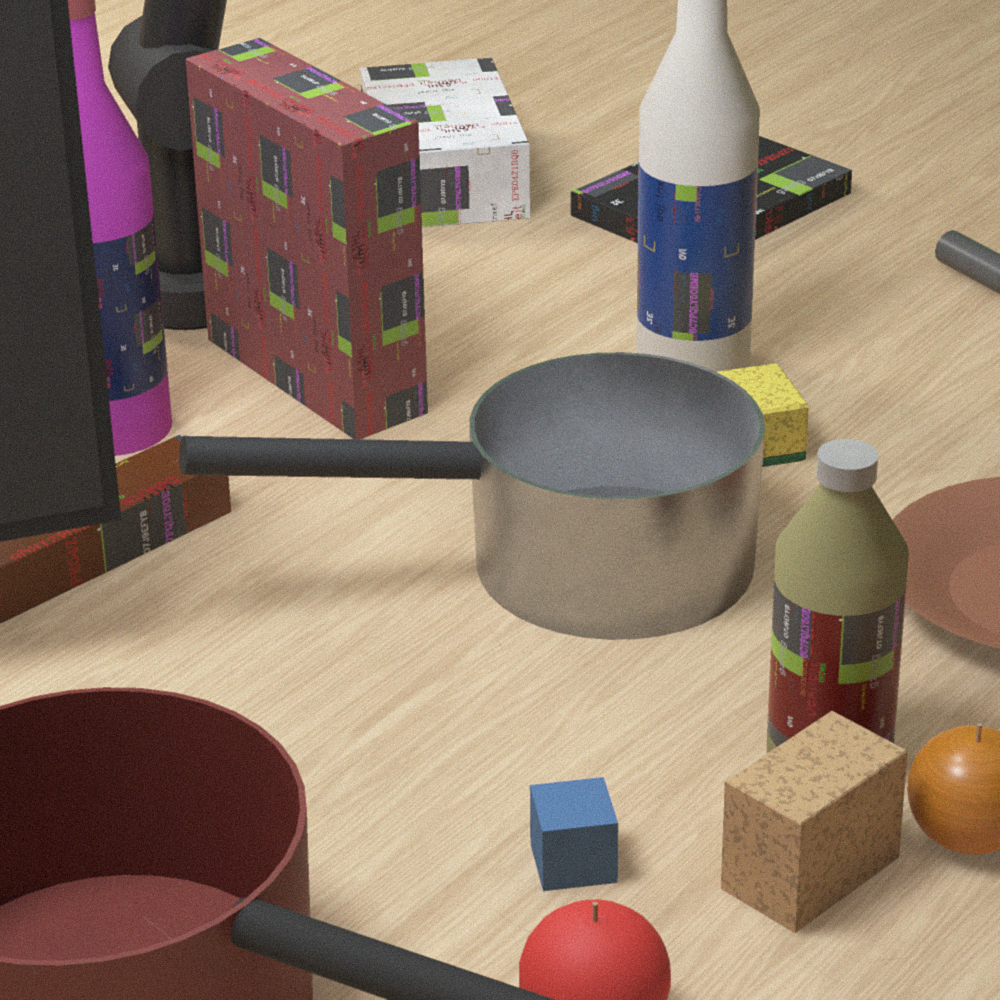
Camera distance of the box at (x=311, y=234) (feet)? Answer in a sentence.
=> Its depth is about 5.5 ft.
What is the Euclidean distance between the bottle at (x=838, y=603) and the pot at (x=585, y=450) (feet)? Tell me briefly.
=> Around 1.1 ft.
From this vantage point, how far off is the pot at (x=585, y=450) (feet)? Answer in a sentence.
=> The pot at (x=585, y=450) sits about 5.4 ft away.
